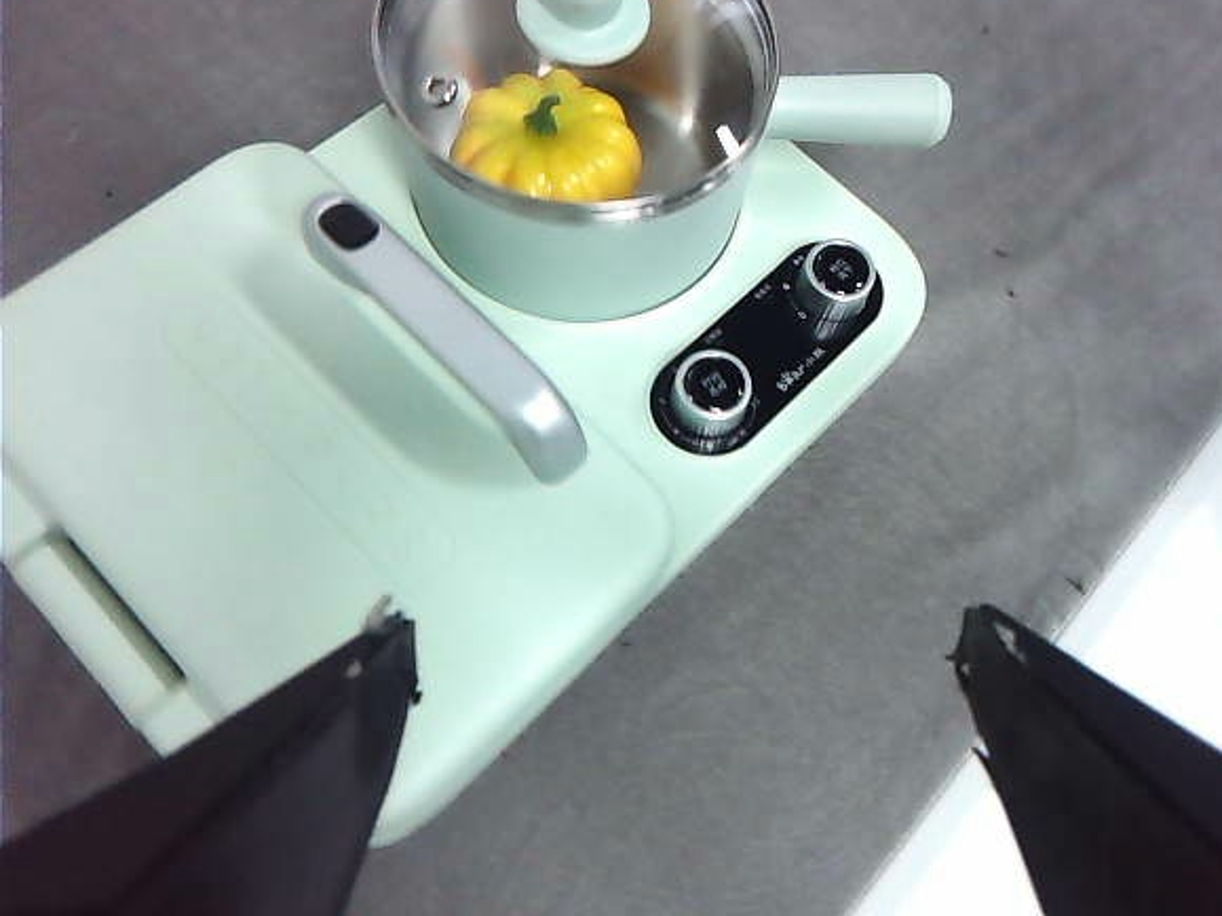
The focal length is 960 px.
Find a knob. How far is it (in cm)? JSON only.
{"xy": [710, 389], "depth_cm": 40.3}
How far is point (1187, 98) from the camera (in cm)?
60.1
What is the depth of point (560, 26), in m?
0.35
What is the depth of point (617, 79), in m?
0.38
